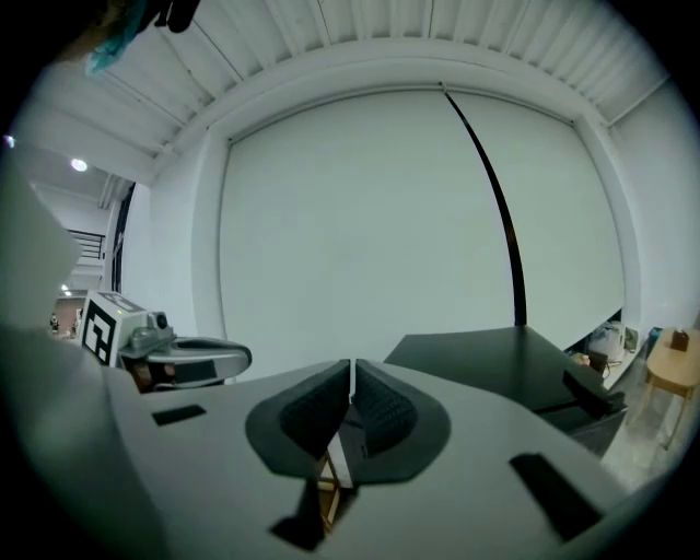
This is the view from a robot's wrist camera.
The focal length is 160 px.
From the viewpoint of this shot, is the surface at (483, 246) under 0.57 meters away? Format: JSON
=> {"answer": false}
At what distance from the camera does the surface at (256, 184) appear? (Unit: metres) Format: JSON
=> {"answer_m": 0.904}
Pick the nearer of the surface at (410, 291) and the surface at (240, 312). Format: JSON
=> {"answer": "surface at (410, 291)"}
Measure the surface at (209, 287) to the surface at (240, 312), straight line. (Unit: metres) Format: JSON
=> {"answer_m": 0.263}
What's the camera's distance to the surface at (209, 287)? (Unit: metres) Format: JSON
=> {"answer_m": 0.844}
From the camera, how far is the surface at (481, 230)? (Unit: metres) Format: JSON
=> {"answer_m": 0.715}
